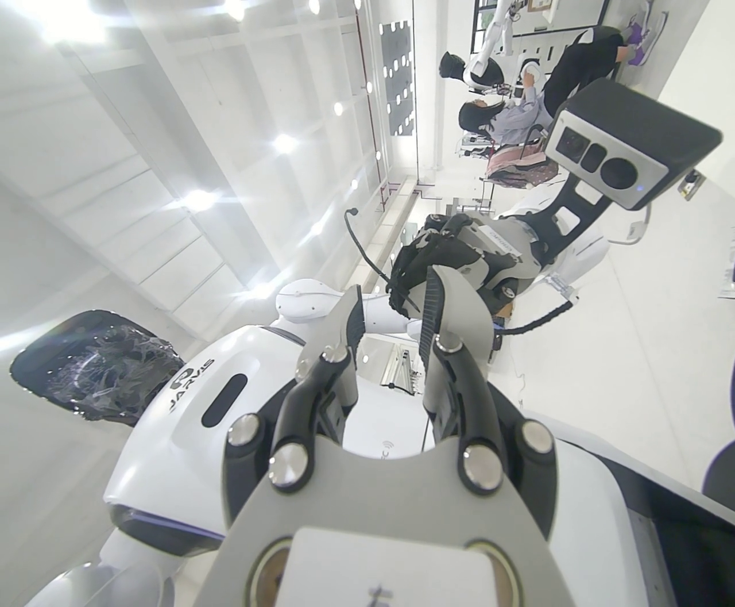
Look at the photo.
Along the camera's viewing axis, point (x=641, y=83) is 170cm out.
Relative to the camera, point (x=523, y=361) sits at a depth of 323cm.
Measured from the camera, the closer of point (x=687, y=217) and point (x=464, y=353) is point (x=464, y=353).
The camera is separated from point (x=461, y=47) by 469cm.
